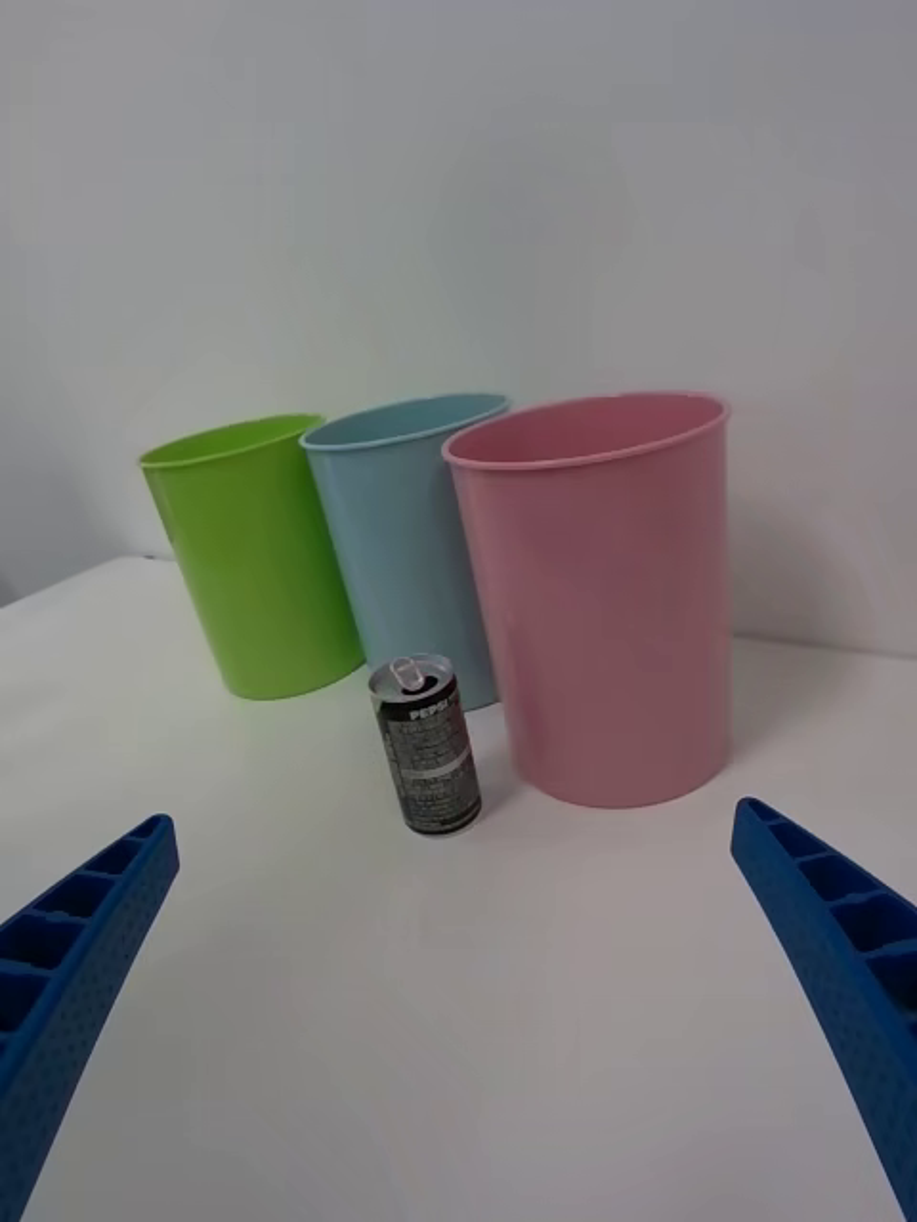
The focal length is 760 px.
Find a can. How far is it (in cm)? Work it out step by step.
Location: (428, 745)
Opposite edges: (405, 656), (449, 832)
Span in pixels = sqrt((449 - 405)^2 + (832 - 656)^2) = 181 px
True span: about 11.3 cm
Distance from the camera = focal length * true span / span in pixels = 760 * 11.3 / 181 = 47.4 cm
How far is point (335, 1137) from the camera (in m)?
0.311
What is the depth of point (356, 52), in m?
0.576
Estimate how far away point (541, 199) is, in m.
0.548
